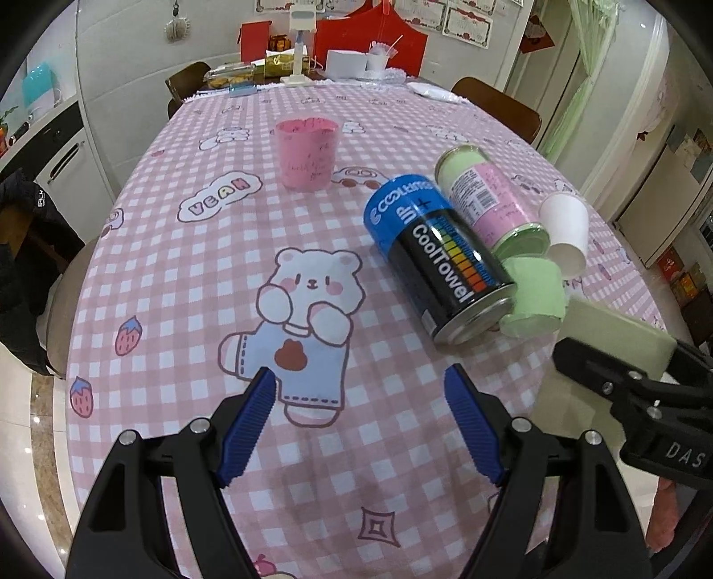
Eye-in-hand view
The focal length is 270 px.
closer to camera: the spot at pixel 441,493 or the spot at pixel 429,103? Answer: The spot at pixel 441,493
Let me know the depth of the spot at pixel 347,139. Answer: Around 345 millimeters
Need depth of the spot at pixel 161,370 from the camera. Answer: Around 143 millimeters
